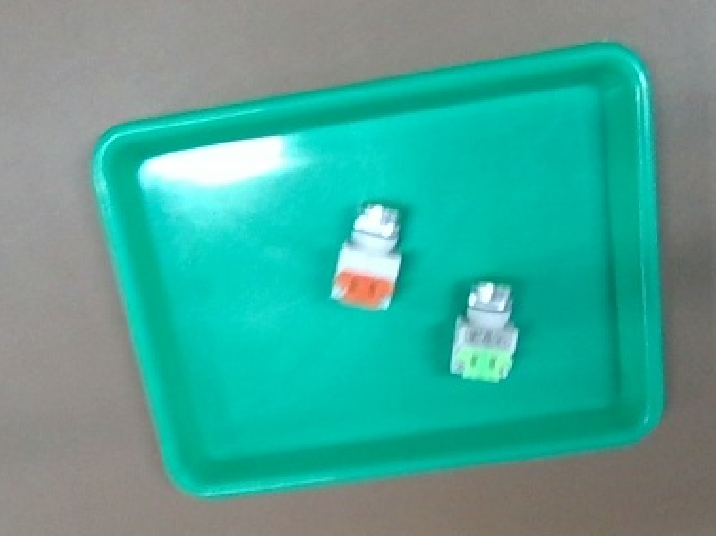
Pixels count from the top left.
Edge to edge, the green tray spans 13.2 inches.
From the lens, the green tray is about 18.1 inches away.
